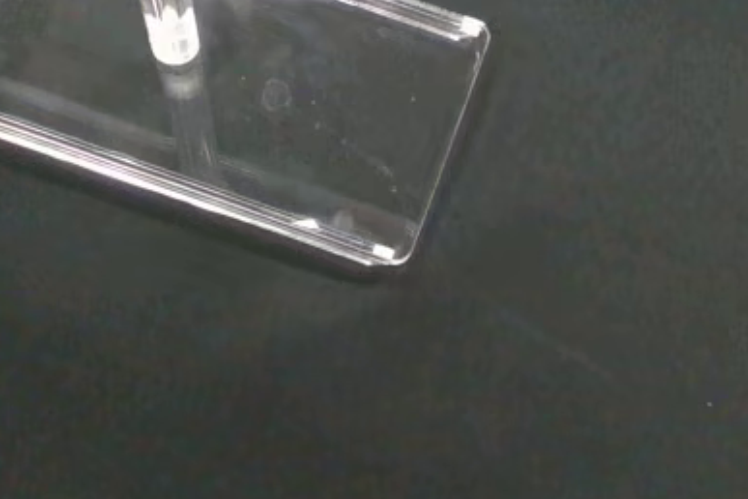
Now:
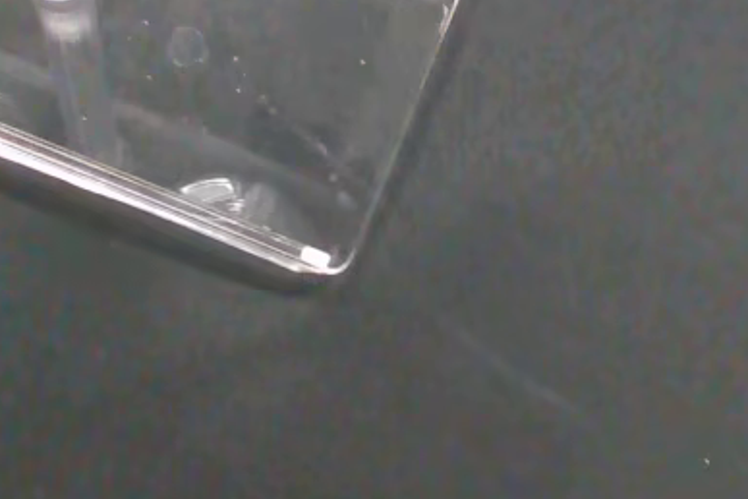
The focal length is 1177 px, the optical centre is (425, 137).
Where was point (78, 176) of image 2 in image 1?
[196, 198]
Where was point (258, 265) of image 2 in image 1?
[338, 261]
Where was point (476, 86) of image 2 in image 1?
[506, 114]
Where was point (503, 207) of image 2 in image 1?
[532, 209]
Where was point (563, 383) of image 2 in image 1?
[586, 345]
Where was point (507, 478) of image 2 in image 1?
[543, 420]
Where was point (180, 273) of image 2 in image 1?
[278, 270]
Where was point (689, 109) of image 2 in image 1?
[683, 123]
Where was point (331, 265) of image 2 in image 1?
[396, 258]
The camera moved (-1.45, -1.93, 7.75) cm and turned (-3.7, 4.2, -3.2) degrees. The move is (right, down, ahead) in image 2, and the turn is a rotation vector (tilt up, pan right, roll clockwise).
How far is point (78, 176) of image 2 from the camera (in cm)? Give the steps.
Match in image 1: (196, 198)
Lens distortion: small
With the camera's turn undone = (196, 198) rotated by (3.7, -4.2, 3.2) degrees = (104, 107)
Disparity in y = 107 - 176 = -69 px
Pixels from centre = 107 - 137 = -30 px
Depth = (focal length × move down - pixels from centre × move ahead) / disparity = (1177 × (-1.93) - (-30) × 7.75) / (-69) = (-2271.61 - (-232.5)) / (-69) = -2039.11 / (-69) = 29.6 cm
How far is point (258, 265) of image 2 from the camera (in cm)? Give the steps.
Match in image 1: (338, 261)
Lens distortion: small
With the camera's turn undone = (338, 261) rotated by (3.7, -4.2, 3.2) degrees = (247, 178)
Disparity in y = 178 - 265 = -87 px
Pixels from centre = 178 - 137 = 41 px
Depth = (focal length × move down - pixels from centre × move ahead) / disparity = (1177 × (-1.93) - 41 × 7.75) / (-87) = (-2271.61 - 317.75) / (-87) = -2589.36 / (-87) = 29.8 cm
